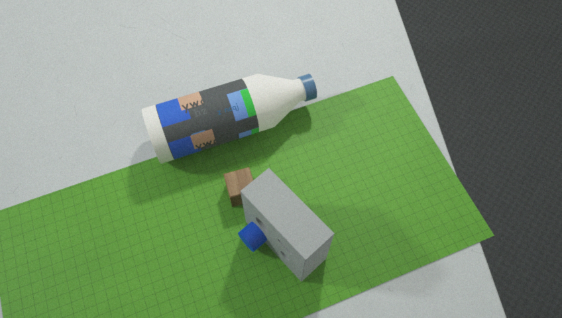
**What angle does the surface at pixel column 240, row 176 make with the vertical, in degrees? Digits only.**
90

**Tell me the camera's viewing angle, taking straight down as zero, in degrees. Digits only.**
27

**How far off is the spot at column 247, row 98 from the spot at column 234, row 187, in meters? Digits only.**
0.097

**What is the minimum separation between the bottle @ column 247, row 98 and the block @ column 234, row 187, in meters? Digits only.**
0.038

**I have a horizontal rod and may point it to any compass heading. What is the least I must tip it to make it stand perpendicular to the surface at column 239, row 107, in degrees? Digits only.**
59

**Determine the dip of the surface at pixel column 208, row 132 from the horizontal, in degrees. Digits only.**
59

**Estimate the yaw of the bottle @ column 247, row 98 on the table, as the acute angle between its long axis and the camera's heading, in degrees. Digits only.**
69

